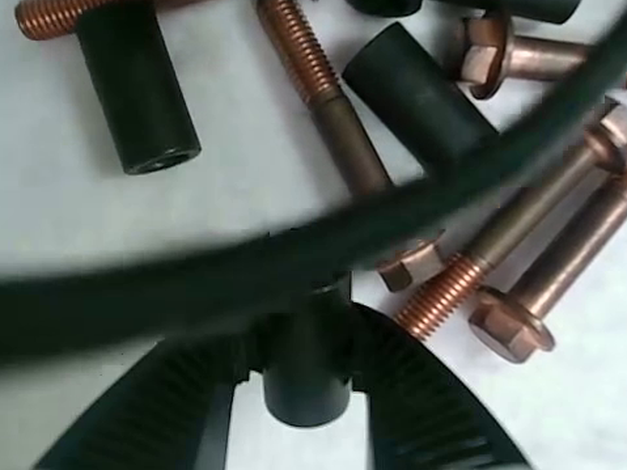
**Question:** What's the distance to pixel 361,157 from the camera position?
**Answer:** Measured from the camera, pixel 361,157 is 13.5 centimetres away.

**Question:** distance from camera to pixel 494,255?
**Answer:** Pixel 494,255 sits 13.6 centimetres from the camera.

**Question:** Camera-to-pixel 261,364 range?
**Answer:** As far as I can tell, pixel 261,364 is 12.6 centimetres from the camera.

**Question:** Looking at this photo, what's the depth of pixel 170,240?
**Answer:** The camera sees pixel 170,240 at a depth of 13.9 centimetres.

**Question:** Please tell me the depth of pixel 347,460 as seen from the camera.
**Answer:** The distance between the lens and pixel 347,460 is 14.2 centimetres.

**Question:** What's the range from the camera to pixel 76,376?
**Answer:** From where the picture was taken, pixel 76,376 is about 13.8 centimetres away.

